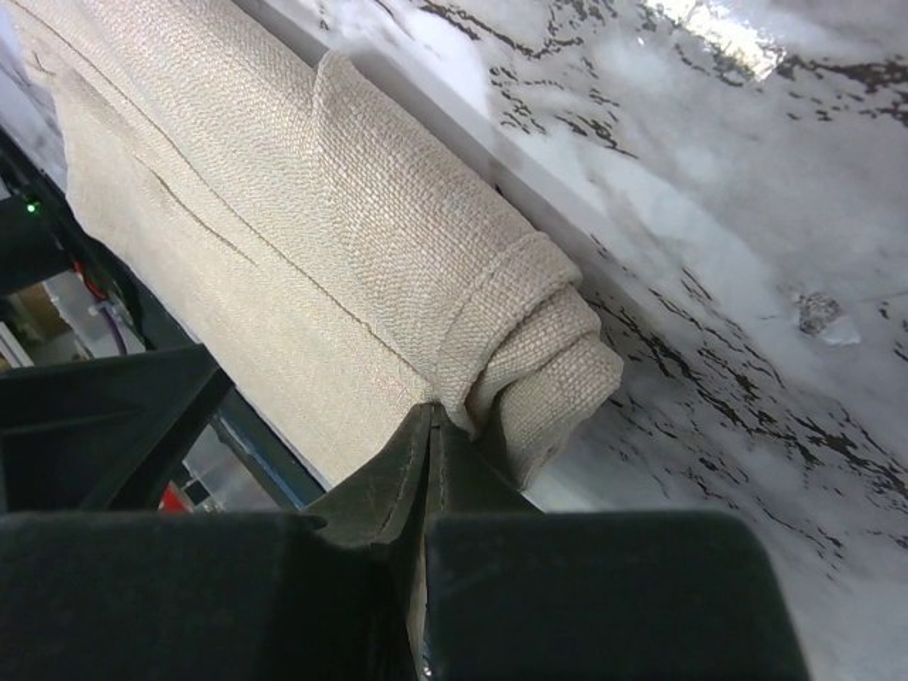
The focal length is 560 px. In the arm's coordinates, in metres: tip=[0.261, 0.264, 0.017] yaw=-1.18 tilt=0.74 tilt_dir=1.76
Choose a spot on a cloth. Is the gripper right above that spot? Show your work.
Cloth: pixel (304, 283)
Spot straight below the gripper: (453, 401)
Error right in the image ≈ -0.044 m
Error up in the image ≈ 0.026 m
Image right, in the arm's axes = (cos(yaw), sin(yaw)) = (cos(-1.18), sin(-1.18)) = (0.381, -0.925)
Image up, in the arm's axes = (-sin(yaw), cos(yaw)) = (0.925, 0.381)
Move = error right × image right + error up × image up = -0.044 × (0.381, -0.925) + 0.026 × (0.925, 0.381) = (0.007, 0.051) m
New position = tip + move = (0.261, 0.264) + (0.007, 0.051) = (0.268, 0.315) m
Length of the move = √(0.007² + 0.051²) = 0.051 m
Lined up (within 0.02 m)? 0.051 ≥ 0.02, so no
